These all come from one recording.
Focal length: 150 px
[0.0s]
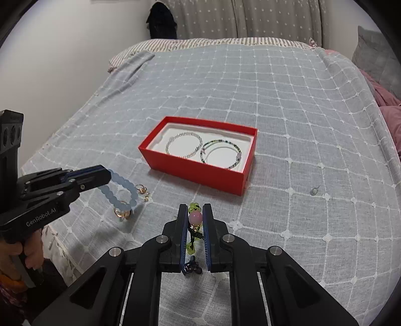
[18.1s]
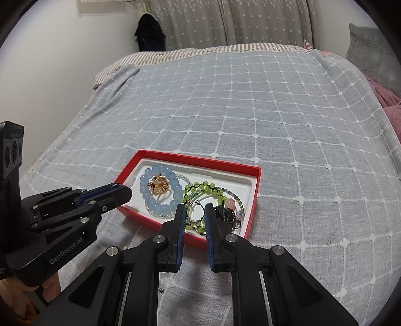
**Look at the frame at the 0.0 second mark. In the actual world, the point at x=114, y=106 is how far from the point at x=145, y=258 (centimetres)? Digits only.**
67.8

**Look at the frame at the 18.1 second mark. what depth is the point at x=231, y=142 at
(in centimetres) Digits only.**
29.2

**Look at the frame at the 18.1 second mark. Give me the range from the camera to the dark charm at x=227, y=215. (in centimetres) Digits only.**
14.9

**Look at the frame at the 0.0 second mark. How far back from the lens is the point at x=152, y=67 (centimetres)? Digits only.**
75.6

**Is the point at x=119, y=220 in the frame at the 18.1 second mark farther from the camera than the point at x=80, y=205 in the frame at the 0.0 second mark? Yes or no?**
no

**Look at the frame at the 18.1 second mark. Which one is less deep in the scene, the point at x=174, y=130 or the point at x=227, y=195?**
point at x=227, y=195

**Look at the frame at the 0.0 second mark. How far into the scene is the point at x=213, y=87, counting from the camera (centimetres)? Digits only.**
49.1

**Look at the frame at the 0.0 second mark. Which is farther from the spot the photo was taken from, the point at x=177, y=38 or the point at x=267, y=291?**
point at x=177, y=38

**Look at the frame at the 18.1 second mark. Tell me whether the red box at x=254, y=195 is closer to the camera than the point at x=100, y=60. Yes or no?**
yes

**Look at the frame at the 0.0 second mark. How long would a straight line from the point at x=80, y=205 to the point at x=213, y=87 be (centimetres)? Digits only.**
54.0

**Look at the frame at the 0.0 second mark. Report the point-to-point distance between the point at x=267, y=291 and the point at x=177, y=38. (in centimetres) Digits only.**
291.6

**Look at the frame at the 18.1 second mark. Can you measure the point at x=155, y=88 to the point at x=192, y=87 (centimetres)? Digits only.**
22.4

